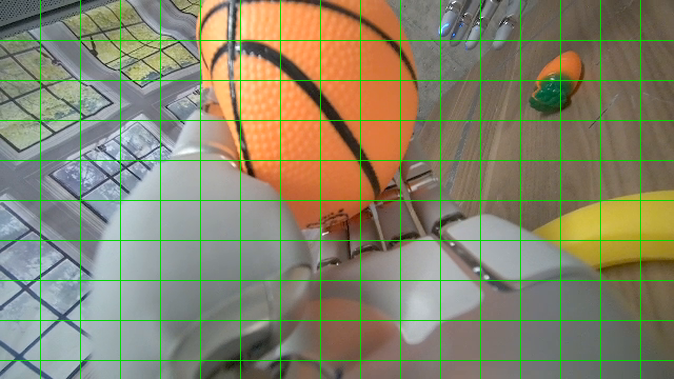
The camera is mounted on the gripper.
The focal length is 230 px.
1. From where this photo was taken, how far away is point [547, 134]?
0.277m
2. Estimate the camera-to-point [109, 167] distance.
0.444m
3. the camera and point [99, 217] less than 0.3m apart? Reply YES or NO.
NO
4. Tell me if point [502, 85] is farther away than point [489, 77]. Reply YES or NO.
NO
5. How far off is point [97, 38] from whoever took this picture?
0.566m
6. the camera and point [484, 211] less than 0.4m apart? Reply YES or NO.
YES
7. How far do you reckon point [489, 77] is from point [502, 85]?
0.117m
